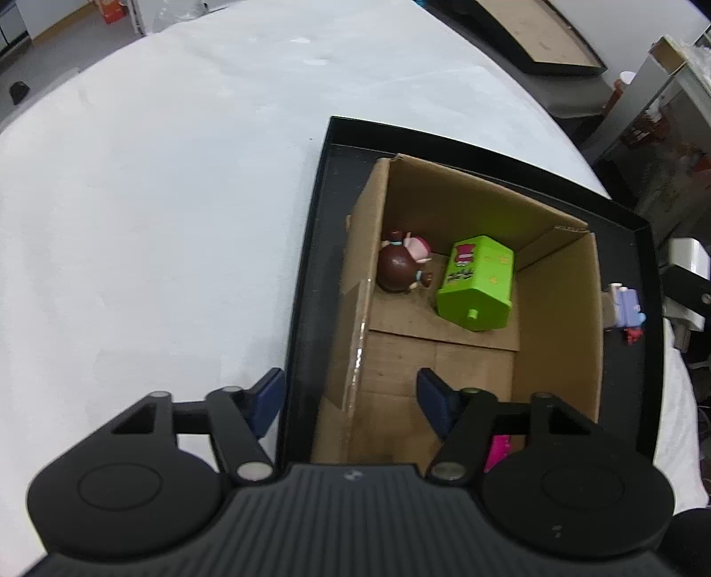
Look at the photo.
**Question:** please estimate depth for the surface at (x=518, y=116)
[metres] Tell me briefly.
**Answer:** Estimated at 0.316 meters.

**Question:** depth from camera for the surface at (x=512, y=414)
[metres] Answer in a sentence.
**Answer:** The surface at (x=512, y=414) sits about 0.085 meters away.

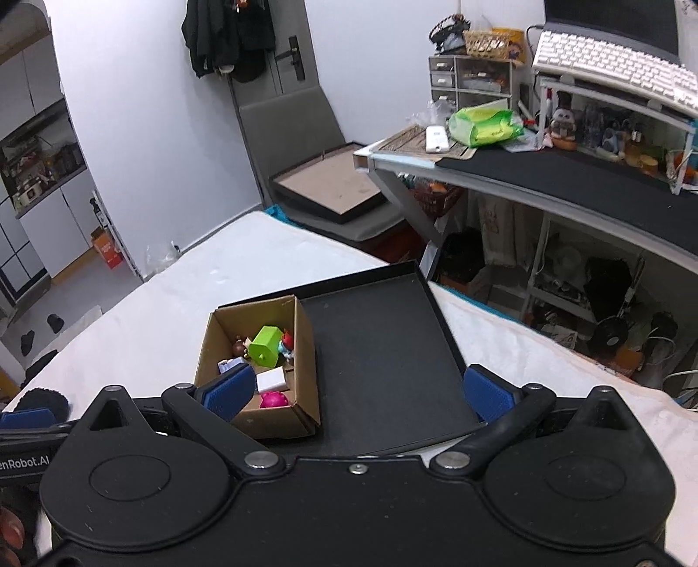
**Question:** please estimate depth for the surface at (x=165, y=237)
[metres] Tell me briefly.
**Answer:** Estimated at 1.488 meters.

**Question:** depth from camera for the surface at (x=384, y=344)
[metres] Answer in a sentence.
**Answer:** The surface at (x=384, y=344) sits about 0.495 meters away.

